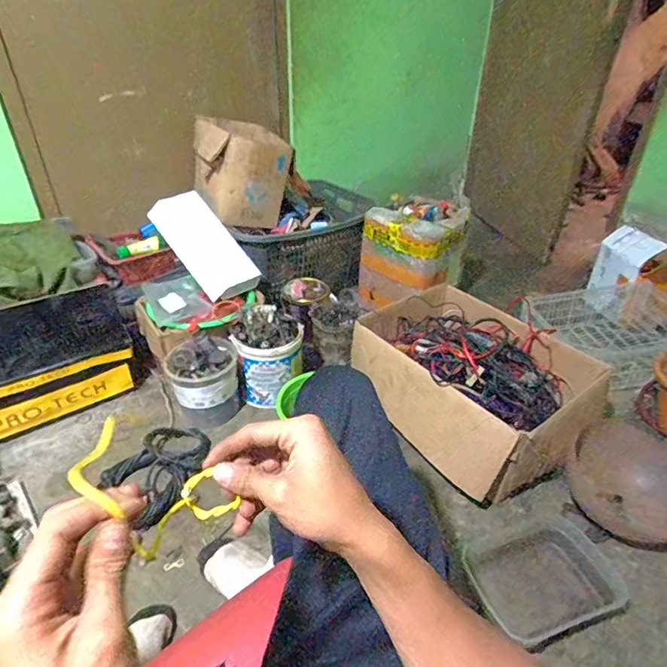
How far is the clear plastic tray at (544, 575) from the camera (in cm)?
80.6
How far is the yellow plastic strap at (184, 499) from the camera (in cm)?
29.0
